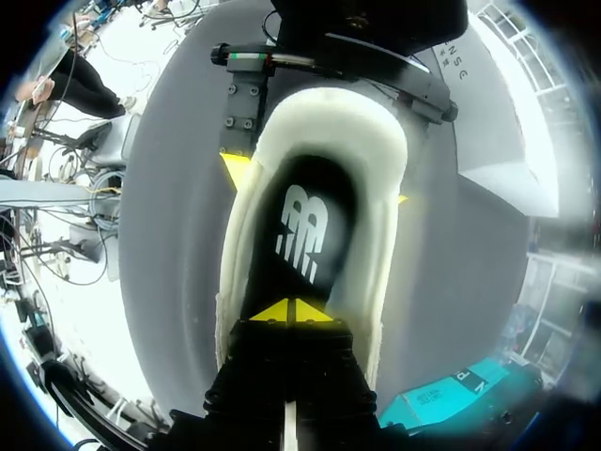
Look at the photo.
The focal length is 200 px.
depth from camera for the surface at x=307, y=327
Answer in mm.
83 mm
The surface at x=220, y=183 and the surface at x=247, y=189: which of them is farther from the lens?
The surface at x=220, y=183
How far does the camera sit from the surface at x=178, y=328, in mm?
165 mm
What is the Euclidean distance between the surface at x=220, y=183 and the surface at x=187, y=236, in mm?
56 mm
